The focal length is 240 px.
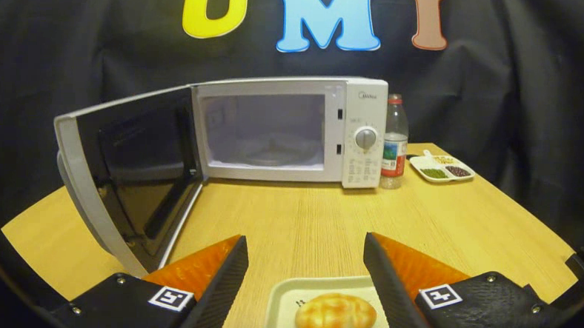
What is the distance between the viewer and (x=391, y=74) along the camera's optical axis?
2.300 feet

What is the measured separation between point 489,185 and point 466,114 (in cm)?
38.4

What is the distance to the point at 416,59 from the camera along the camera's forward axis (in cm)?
66.3

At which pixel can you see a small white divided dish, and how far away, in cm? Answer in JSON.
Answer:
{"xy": [442, 169], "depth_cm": 52.0}

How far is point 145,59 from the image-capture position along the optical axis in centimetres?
77.6

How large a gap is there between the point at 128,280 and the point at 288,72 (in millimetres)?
808

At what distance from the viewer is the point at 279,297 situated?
0.24 m

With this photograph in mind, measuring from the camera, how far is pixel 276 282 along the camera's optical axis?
27.3cm

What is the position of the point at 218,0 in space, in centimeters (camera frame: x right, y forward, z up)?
(-29.2, 67.7, 68.8)

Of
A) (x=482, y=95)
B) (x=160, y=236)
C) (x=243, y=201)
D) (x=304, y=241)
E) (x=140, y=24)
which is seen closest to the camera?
(x=160, y=236)

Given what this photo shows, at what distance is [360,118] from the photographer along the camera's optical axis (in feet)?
1.34

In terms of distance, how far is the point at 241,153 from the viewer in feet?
1.73

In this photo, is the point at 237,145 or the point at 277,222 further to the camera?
the point at 237,145

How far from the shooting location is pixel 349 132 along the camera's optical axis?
1.399ft

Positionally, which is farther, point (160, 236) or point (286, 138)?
point (286, 138)

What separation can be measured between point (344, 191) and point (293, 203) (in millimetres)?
112

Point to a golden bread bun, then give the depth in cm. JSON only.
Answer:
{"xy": [335, 317], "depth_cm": 17.4}

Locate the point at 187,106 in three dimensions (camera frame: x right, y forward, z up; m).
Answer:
(-0.201, 0.420, 0.120)

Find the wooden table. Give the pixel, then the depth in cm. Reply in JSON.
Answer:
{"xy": [308, 223], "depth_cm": 39.3}

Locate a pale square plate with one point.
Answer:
(286, 326)

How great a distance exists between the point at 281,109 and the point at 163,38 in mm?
722

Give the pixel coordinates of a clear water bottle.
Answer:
(394,141)

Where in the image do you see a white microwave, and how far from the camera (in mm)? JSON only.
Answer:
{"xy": [301, 130], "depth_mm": 481}
